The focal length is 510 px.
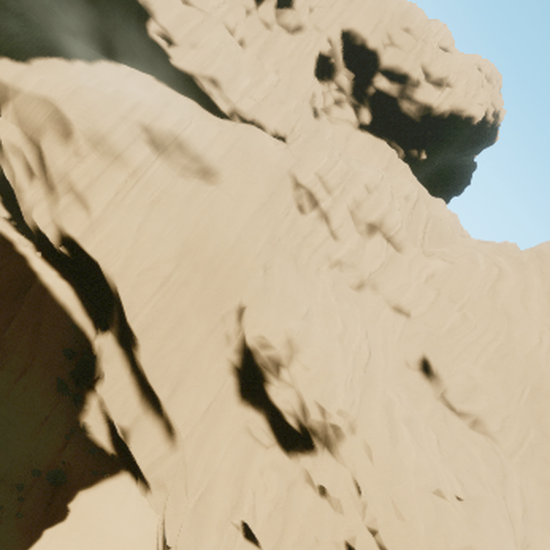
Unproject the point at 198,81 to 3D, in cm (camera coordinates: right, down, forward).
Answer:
(-437, -1058, 2951)

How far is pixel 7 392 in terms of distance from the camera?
773 inches

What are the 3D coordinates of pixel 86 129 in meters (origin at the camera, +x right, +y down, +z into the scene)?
(-8.90, -6.70, 24.04)

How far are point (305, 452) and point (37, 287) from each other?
14454mm

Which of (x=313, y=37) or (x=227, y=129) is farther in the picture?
(x=313, y=37)

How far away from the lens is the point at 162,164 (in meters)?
25.6

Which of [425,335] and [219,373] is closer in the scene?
[219,373]

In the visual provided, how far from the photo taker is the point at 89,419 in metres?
21.7

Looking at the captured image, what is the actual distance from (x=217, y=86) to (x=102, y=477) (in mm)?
21345

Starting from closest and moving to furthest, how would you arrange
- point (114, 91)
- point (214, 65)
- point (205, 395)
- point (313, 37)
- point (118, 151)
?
point (205, 395) < point (118, 151) < point (114, 91) < point (214, 65) < point (313, 37)

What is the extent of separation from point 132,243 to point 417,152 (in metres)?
27.3

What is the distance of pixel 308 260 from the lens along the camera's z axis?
88.2ft

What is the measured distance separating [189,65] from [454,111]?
74.5 feet

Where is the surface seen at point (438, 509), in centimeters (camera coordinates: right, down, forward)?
(607, 884, 1864)

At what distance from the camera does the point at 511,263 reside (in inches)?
1183

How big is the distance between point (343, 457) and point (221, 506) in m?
5.43

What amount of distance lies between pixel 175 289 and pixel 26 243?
27.2 feet

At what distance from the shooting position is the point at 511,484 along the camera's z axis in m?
21.7

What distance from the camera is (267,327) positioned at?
21.1 meters

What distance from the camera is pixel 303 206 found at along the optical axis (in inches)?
1100

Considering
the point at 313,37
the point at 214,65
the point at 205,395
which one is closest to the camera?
the point at 205,395

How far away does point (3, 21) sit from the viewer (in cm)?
2862
